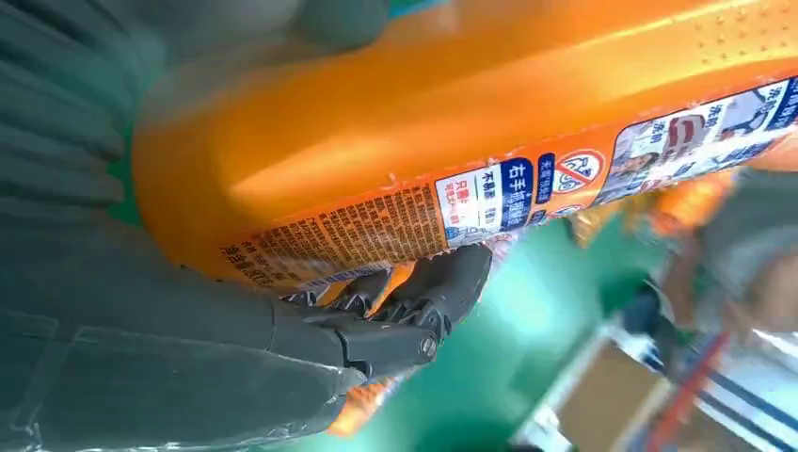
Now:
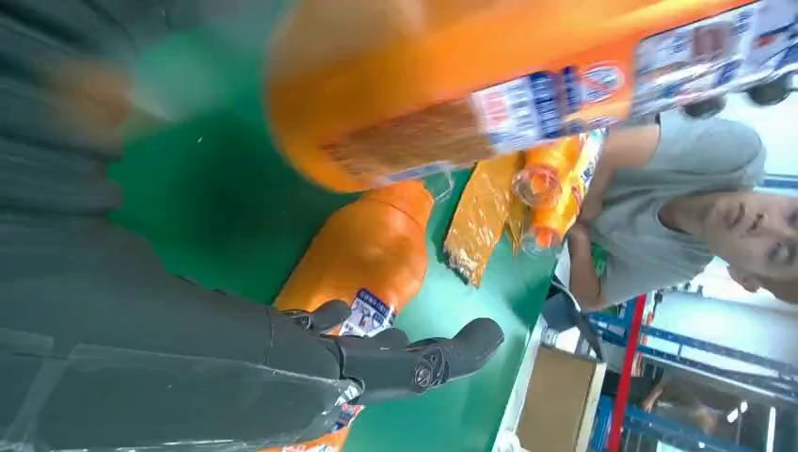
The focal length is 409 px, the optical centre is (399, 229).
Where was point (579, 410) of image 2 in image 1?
[629, 416]
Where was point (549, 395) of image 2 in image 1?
[601, 391]
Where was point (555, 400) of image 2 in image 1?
[606, 399]
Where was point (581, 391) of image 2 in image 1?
[637, 399]
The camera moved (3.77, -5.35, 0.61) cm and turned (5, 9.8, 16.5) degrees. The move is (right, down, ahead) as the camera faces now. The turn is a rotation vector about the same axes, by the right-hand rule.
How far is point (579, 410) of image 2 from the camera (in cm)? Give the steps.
Match in image 1: (629, 416)
Lens distortion: small
Corrected for the turn = (629, 416) rotated by (-5, -9.8, -16.5) degrees = (596, 381)
Shift in y = 381 - 410 = -29 px
Pixels from centre = 381 - 229 = 152 px
Depth = (focal length * move down - pixels from centre * move ahead) / shift = (409 * (-5.35) - 152 * 0.61) / (-29) = (-2188.15 - 92.72) / (-29) = -2280.87 / (-29) = 78.7 cm
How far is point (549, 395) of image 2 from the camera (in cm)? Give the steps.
Match in image 1: (601, 391)
Lens distortion: small
Corrected for the turn = (601, 391) rotated by (-5, -9.8, -16.5) degrees = (565, 367)
Shift in y = 367 - 395 = -28 px
Pixels from centre = 367 - 229 = 138 px
Depth = (focal length * move down - pixels from centre * move ahead) / shift = (409 * (-5.35) - 138 * 0.61) / (-28) = (-2188.15 - 84.18) / (-28) = -2272.33 / (-28) = 81.2 cm
